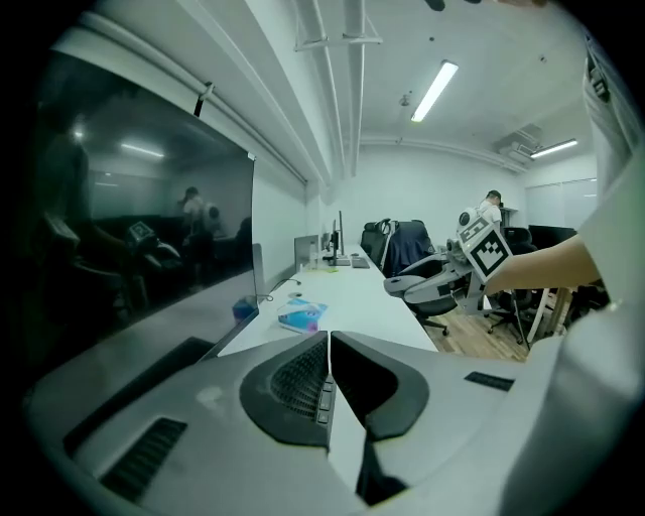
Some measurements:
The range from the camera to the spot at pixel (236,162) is 226 mm.
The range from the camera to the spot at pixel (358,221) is 2872 mm.
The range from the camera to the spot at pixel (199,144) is 144 mm.
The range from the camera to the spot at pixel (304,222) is 2090 mm.
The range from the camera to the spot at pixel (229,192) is 225 mm.
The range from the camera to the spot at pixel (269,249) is 1152 mm.
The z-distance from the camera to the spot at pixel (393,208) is 2734 mm.
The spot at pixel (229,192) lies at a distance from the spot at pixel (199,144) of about 93 mm.
